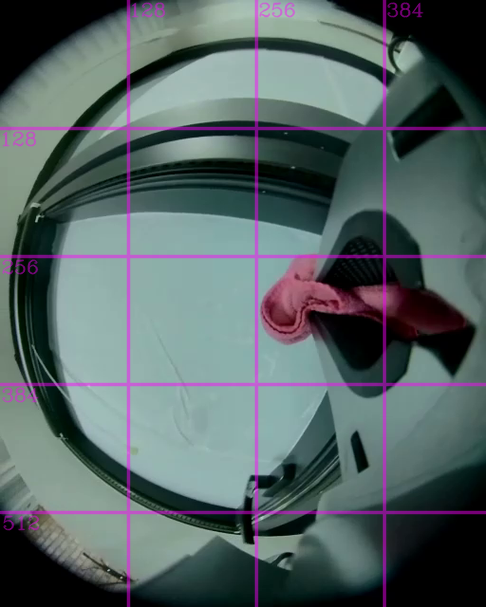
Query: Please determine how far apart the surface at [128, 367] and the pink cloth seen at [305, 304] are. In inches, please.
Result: ~10.7 inches.
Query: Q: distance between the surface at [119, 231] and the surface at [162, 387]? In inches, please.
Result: ~10.0 inches.
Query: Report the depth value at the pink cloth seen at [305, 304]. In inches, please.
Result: ~3.7 inches.
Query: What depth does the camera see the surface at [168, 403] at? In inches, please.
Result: ~7.4 inches.
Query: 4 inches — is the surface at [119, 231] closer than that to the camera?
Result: No.
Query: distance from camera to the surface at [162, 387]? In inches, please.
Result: ~7.3 inches.
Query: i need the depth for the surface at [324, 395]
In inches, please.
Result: ~6.5 inches.
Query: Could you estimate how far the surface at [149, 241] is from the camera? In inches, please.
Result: ~6.7 inches.
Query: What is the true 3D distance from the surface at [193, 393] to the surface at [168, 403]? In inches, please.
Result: ~2.2 inches.
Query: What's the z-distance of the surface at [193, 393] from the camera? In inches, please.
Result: ~7.2 inches.
